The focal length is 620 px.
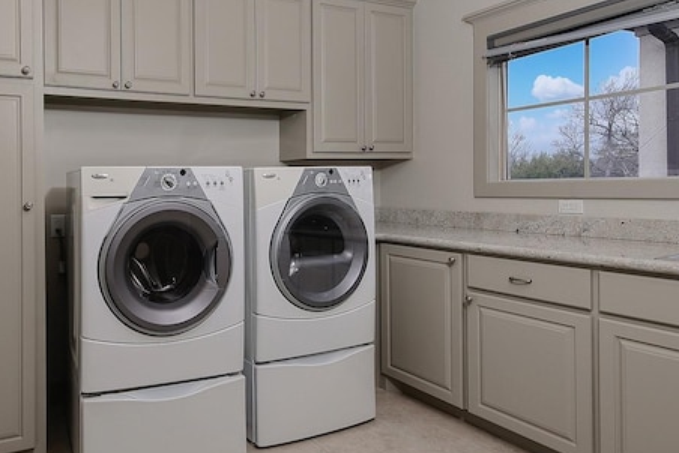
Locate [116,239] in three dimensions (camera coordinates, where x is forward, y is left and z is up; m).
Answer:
(2.23, 0.82, -0.05)

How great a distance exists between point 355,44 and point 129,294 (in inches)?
80.2

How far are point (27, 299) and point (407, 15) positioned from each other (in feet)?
8.77

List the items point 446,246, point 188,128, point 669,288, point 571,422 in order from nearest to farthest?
point 669,288 < point 571,422 < point 446,246 < point 188,128

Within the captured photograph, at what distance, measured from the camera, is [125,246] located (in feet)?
7.40

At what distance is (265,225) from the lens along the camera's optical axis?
259 centimetres

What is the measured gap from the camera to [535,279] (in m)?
2.49

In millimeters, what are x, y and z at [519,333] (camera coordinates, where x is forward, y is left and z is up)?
(2582, -730, -436)

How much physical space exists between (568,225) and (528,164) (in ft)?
1.67

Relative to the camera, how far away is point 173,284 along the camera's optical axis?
2458mm

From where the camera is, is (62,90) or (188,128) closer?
(62,90)

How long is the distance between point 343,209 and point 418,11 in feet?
5.38

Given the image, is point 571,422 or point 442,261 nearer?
point 571,422

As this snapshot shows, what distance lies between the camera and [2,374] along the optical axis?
236cm

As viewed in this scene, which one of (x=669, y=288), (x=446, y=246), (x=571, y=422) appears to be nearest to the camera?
(x=669, y=288)

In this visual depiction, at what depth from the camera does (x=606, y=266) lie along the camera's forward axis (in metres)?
2.22

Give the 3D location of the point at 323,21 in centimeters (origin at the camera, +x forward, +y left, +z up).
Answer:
(343, 9, 116)

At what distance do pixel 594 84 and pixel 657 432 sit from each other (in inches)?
64.3

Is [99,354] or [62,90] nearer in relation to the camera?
[99,354]

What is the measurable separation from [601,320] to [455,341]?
2.53 ft

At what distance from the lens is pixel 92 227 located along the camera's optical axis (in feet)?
7.20

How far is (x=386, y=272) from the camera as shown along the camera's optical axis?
327 centimetres

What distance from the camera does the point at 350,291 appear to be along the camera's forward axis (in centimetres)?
285
